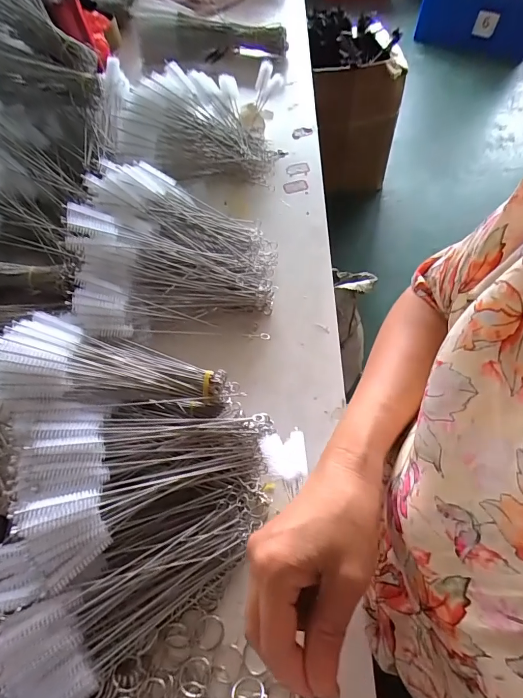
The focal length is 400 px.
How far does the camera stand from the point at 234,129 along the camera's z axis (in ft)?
1.988

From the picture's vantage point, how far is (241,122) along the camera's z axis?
0.620 meters

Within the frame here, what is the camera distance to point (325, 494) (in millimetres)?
237

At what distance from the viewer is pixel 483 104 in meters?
1.848

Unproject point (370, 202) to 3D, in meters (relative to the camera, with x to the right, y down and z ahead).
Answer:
(0.413, -0.554, 1.514)

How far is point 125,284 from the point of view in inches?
17.84

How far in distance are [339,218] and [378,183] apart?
0.197 metres

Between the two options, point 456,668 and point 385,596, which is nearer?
point 456,668

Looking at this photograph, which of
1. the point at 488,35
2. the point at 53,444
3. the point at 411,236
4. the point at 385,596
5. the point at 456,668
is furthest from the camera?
the point at 488,35

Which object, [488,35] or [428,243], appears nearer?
[428,243]

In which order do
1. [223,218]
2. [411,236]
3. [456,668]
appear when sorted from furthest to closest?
1. [411,236]
2. [223,218]
3. [456,668]

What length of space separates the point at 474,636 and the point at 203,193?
1.912 feet

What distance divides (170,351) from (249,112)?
17.13 inches

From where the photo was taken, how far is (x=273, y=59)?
2.573 ft

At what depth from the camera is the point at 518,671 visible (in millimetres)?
180

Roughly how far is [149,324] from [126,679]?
311 millimetres

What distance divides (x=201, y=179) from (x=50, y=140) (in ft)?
0.719

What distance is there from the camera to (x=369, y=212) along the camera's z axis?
1528 millimetres

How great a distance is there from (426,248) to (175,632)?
1.606 m

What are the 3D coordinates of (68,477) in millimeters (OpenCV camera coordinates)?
(-154, 102, 320)

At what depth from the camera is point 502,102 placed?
6.116 feet

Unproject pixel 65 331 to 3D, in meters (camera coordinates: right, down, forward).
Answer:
(-0.187, -0.016, 0.383)

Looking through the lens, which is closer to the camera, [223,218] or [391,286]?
[223,218]
